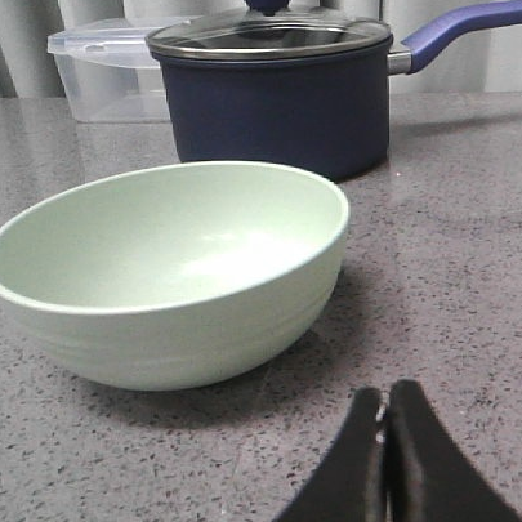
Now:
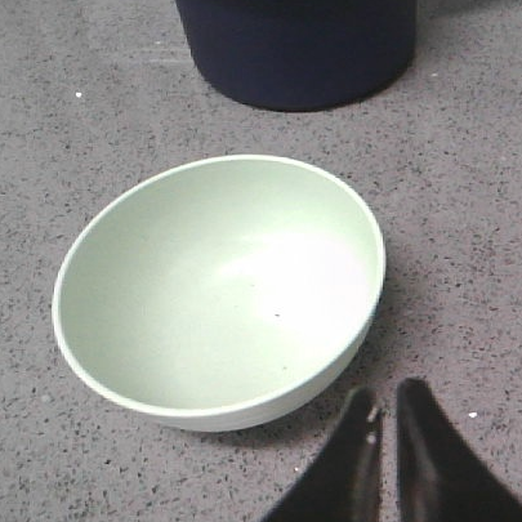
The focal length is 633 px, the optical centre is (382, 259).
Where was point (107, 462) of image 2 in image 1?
[9, 446]
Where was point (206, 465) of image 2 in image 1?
[130, 446]
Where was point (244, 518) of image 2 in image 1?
[167, 494]
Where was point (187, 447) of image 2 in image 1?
[110, 431]
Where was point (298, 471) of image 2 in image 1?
[245, 449]
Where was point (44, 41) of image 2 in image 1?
[39, 156]
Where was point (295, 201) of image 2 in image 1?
[262, 210]
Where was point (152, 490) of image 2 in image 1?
[58, 471]
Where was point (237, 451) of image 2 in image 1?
[170, 432]
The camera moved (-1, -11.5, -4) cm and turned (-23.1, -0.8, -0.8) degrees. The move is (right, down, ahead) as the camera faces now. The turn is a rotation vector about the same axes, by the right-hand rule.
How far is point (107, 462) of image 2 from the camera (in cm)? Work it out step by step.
In image 1: (9, 446)
Lens distortion: small
With the camera's turn undone = (9, 446) rotated by (23.1, 0.8, 0.8) degrees = (32, 180)
Shift in y = 180 - 462 = -282 px
Pixels from centre = 180 - 259 = -79 px
Depth = (focal length × move down - pixels from centre × move ahead) / shift = (633 × (-11.5) - (-79) × (-4)) / (-282) = (-7279.5 - 316) / (-282) = -7595.5 / (-282) = 26.9 cm
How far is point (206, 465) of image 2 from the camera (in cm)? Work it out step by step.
In image 1: (130, 446)
Lens distortion: small
With the camera's turn undone = (130, 446) rotated by (23.1, 0.8, 0.8) degrees = (148, 182)
Shift in y = 182 - 465 = -283 px
Pixels from centre = 182 - 259 = -77 px
Depth = (focal length × move down - pixels from centre × move ahead) / shift = (633 × (-11.5) - (-77) × (-4)) / (-283) = (-7279.5 - 308) / (-283) = -7587.5 / (-283) = 26.8 cm
